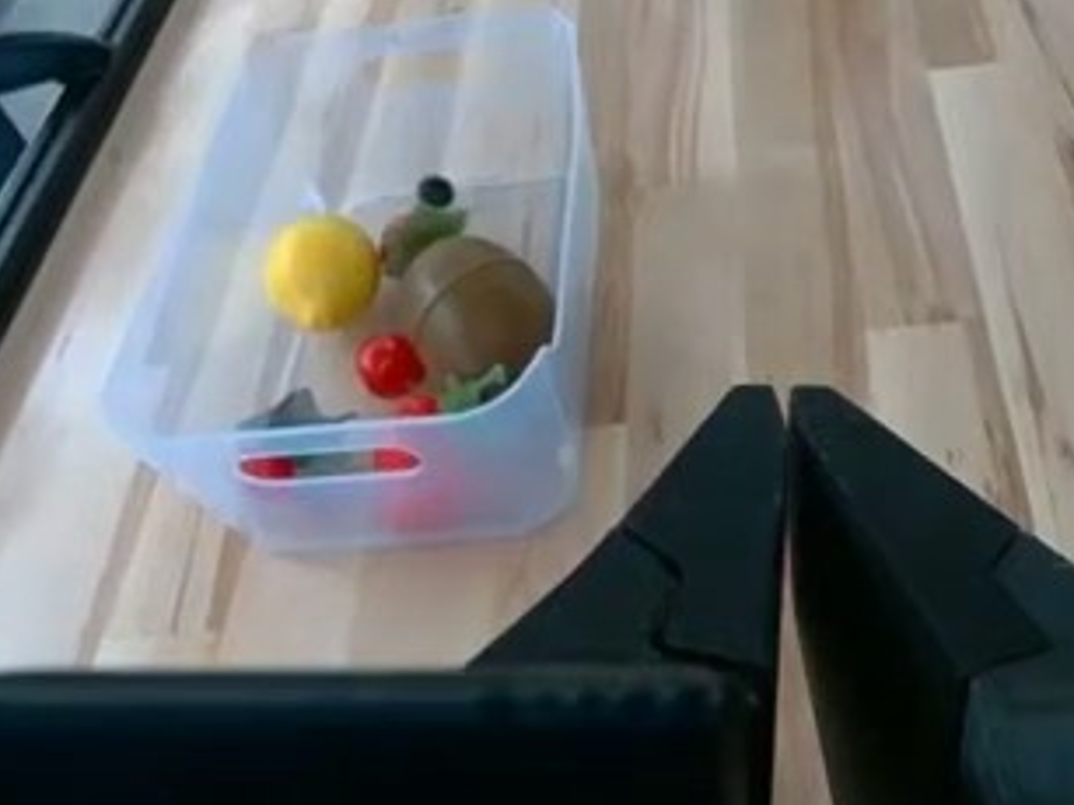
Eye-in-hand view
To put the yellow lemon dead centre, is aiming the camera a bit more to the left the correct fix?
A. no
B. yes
B
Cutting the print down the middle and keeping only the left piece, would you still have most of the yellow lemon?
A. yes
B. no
A
